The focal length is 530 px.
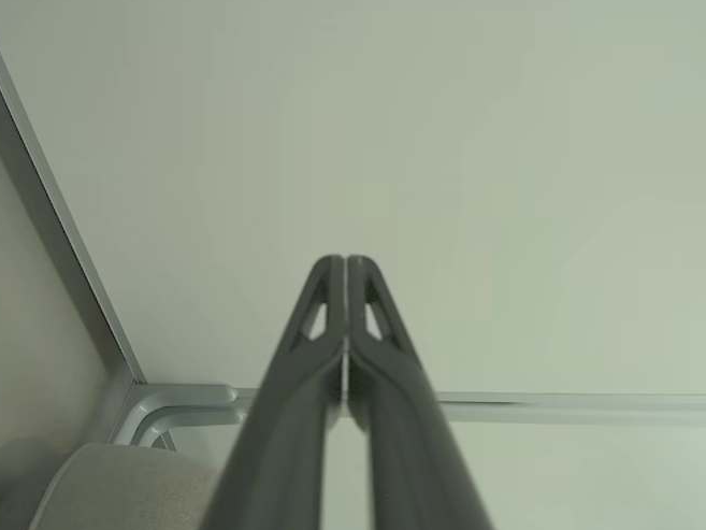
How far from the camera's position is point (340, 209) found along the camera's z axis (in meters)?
0.66

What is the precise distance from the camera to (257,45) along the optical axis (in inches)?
21.12

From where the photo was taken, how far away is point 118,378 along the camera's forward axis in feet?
3.16

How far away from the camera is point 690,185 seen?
1.997 feet

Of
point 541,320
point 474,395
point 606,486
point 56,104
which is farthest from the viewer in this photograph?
point 606,486

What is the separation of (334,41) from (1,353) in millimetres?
578

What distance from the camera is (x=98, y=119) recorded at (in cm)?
59.6

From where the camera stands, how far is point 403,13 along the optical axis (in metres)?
0.51

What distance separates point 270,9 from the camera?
51.4 centimetres

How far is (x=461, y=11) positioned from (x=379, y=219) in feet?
0.85

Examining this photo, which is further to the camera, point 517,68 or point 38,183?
point 38,183

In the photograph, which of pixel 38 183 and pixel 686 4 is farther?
pixel 38 183

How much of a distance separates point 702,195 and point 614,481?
617 millimetres

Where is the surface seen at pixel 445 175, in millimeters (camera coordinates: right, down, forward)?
(109, -106, 622)

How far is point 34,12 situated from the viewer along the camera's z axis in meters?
0.52

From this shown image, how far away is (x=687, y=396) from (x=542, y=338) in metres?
0.28

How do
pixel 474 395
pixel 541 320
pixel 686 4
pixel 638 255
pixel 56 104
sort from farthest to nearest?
pixel 474 395 > pixel 541 320 > pixel 638 255 > pixel 56 104 > pixel 686 4

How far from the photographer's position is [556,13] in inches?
19.76

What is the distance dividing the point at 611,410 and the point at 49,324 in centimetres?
88.7

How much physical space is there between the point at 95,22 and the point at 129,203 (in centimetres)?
22.6

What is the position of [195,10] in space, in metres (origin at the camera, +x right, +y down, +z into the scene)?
(-0.160, -0.260, 0.517)

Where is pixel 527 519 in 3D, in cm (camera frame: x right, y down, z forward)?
(35.4, 51.8, 109.7)

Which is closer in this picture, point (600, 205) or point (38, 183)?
point (600, 205)
